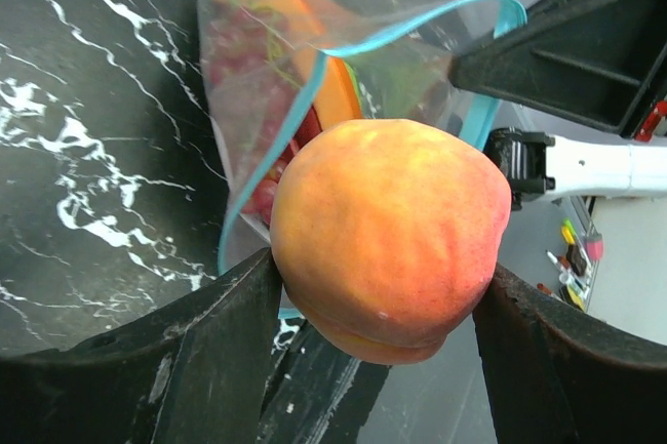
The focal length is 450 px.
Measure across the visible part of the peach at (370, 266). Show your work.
Actual size ≈ 6.7 cm
Edge pixels: (338, 347), (427, 126)
Size in the image = √((427 - 338)² + (347 - 126)²) = 238 px
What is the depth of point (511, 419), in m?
0.097
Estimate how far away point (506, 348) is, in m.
0.101
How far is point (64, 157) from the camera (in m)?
0.291
